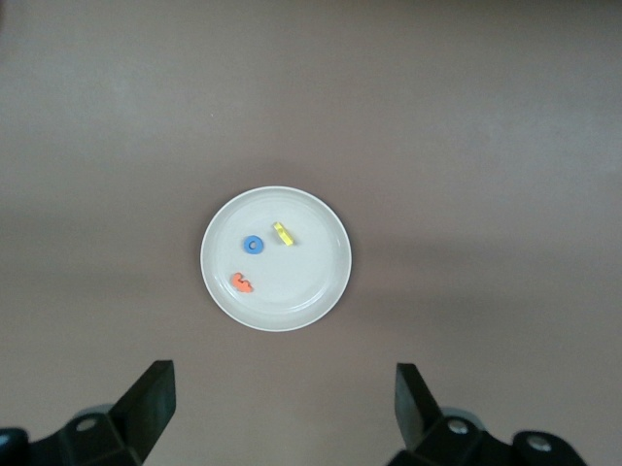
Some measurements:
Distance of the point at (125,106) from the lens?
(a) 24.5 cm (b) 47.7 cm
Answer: (b) 47.7 cm
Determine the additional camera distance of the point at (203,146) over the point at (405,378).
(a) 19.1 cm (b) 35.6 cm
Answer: (b) 35.6 cm
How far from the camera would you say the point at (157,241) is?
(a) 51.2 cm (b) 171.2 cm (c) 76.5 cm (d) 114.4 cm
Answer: (a) 51.2 cm
